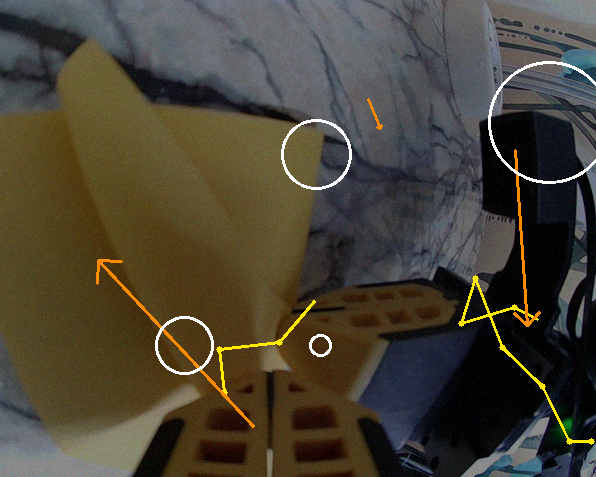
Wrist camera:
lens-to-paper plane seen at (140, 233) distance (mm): 62
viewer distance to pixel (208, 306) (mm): 80
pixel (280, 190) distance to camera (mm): 92
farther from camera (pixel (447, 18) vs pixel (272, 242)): pixel (447, 18)
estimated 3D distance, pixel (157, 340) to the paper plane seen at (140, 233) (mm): 35
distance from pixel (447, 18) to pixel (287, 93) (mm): 198
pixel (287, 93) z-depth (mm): 87
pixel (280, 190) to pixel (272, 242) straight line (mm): 16
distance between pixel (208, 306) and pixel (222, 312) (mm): 5
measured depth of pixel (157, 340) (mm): 79
